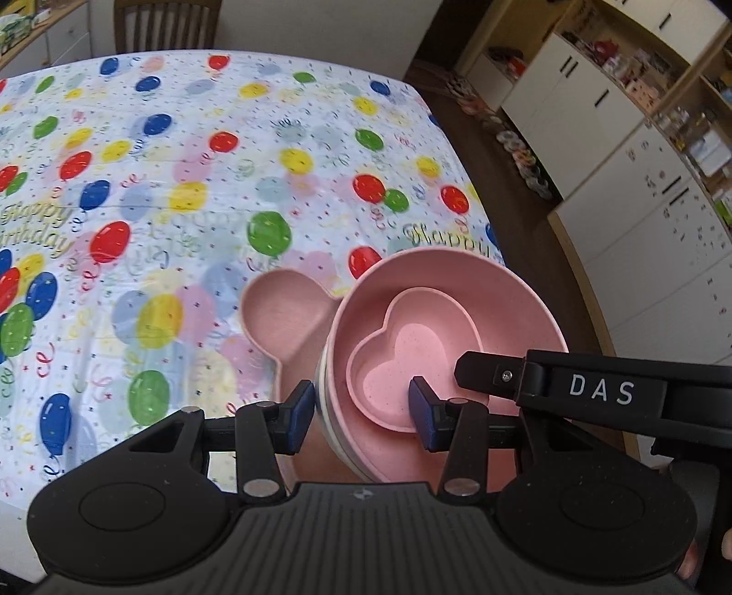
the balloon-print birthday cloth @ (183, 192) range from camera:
30.5cm
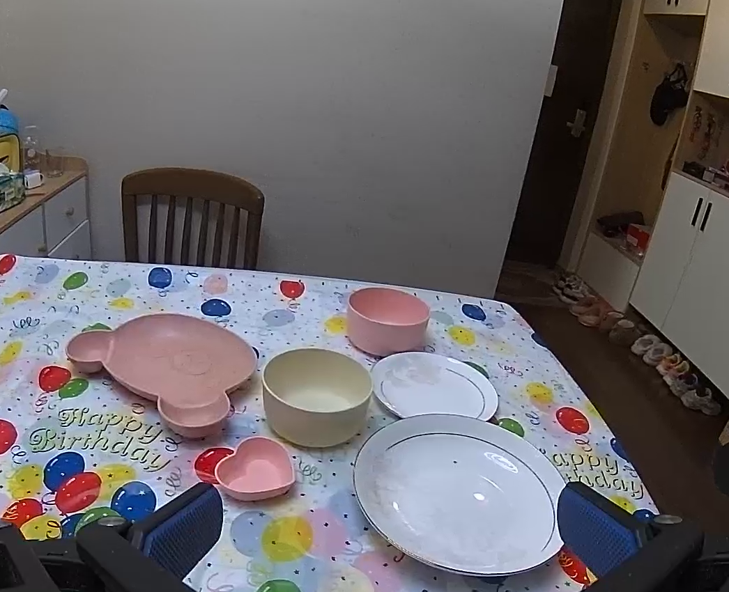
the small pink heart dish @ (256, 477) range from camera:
44.0cm
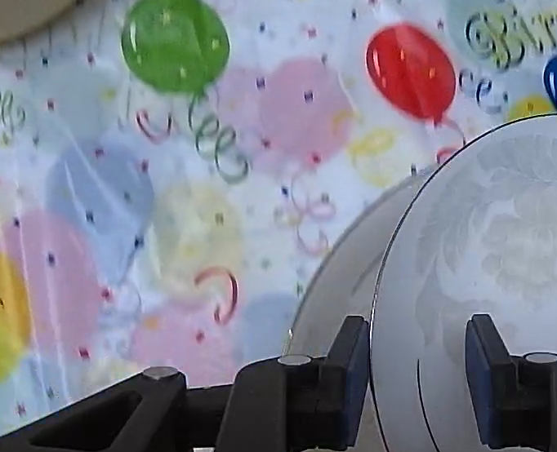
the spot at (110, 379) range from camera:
20.4cm
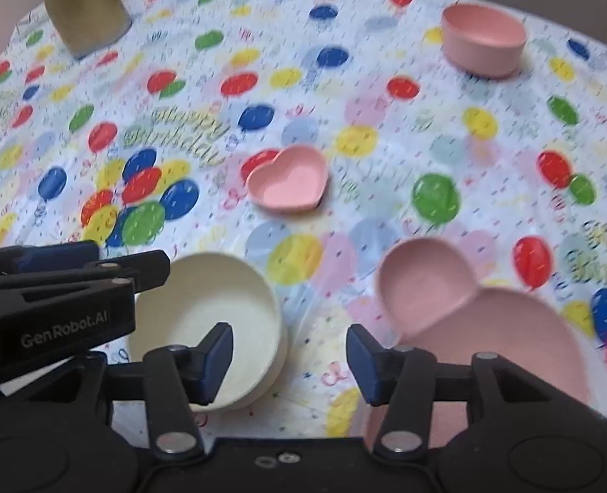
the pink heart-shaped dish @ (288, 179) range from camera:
34.7cm
